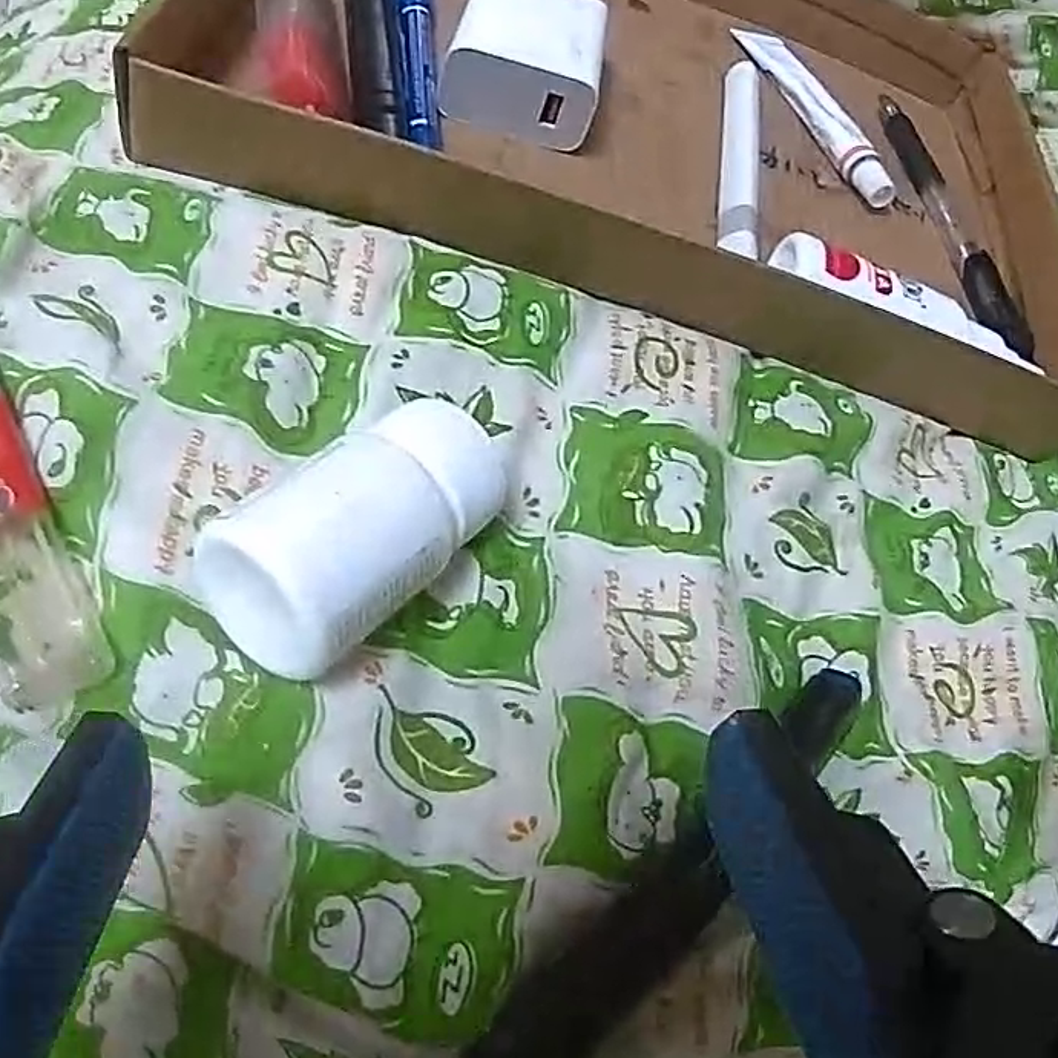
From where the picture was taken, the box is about 221 millimetres away.
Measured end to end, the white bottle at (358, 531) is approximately 63 millimetres.
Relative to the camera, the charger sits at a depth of 255 millimetres.
